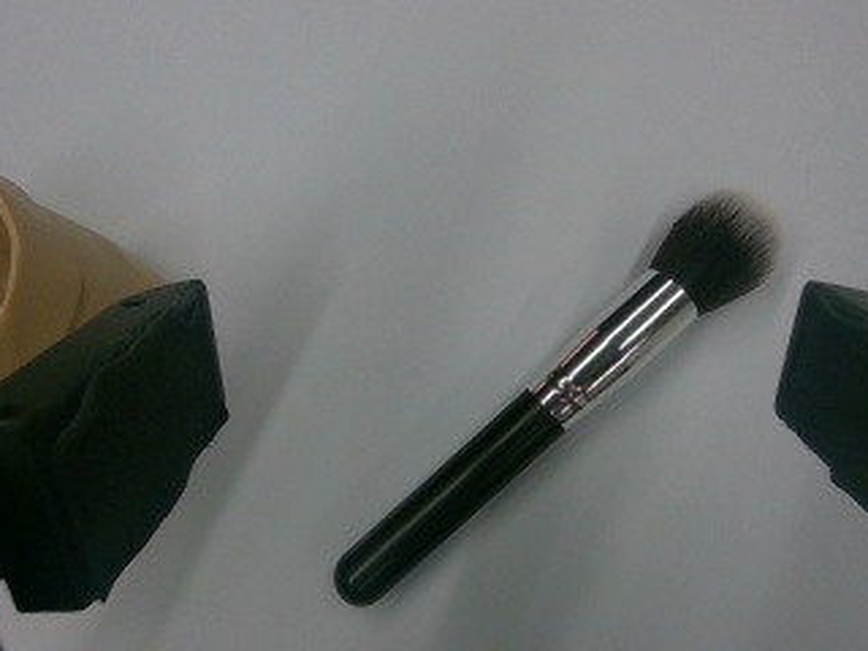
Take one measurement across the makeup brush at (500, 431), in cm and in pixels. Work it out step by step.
True size ≈ 15.5 cm
Edges: (336, 569), (764, 213)
Size in pixels = √((764 - 336)² + (569 - 213)²) = 557 px
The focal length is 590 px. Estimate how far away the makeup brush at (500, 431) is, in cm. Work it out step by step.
Depth = focal length · true size / size in pixels = 590 · 15.5 / 557 = 16.4 cm
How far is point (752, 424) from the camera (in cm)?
17.2
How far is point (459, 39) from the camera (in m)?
0.213
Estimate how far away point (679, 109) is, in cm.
19.6
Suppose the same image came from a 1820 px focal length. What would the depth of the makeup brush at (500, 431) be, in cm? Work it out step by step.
Depth = focal length · true size / size in pixels = 1820 · 15.5 / 557 = 50.6 cm
